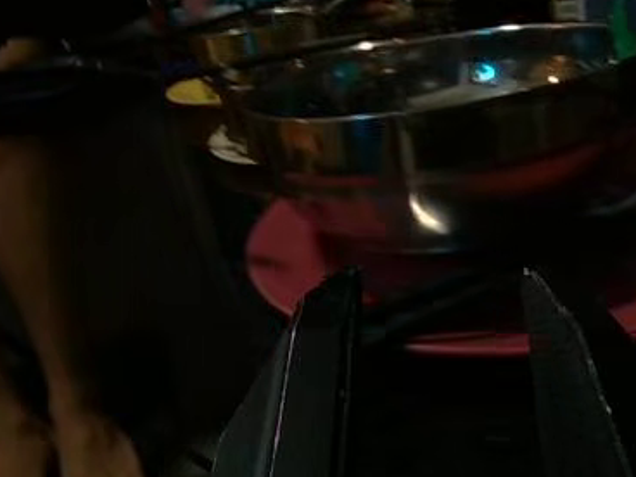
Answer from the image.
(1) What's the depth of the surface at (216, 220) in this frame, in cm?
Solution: I'd say 39.0 centimeters.
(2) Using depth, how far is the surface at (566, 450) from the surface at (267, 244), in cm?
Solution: Best guess: 22.1 centimeters.
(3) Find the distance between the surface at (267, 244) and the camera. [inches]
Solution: Somewhere near 11.7 inches.
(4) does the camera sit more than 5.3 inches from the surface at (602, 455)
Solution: no
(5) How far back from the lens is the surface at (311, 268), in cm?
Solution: Roughly 27.5 centimeters from the viewpoint.
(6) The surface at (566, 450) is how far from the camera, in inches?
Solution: Close to 3.3 inches.
